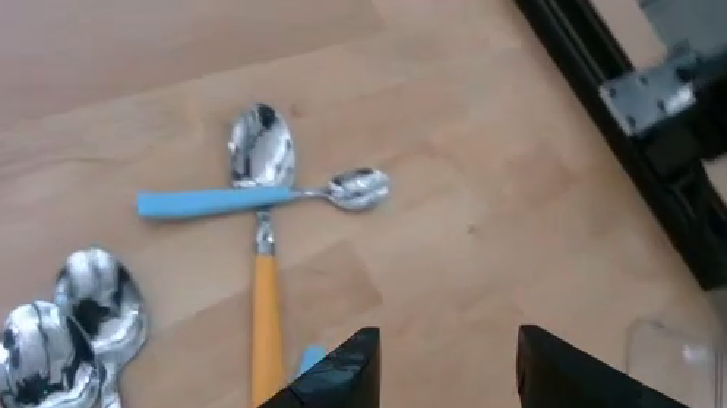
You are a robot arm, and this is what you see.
> After mirroring the image left-to-right, is the blue-handled spoon @ (243,201) on the left or right side?
right
> If the photo is cropped starting at the lower edge, would the blue-handled spoon @ (243,201) be removed before the orange-handled spoon @ (264,285)?
no
